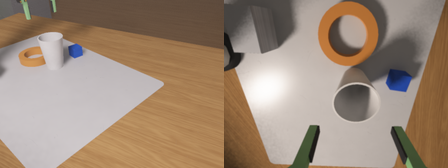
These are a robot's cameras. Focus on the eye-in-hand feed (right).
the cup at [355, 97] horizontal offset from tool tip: 10 millimetres to the right
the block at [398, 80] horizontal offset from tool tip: 99 millimetres to the right
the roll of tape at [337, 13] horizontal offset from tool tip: 26 millimetres to the left
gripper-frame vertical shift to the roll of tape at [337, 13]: 125 millimetres up
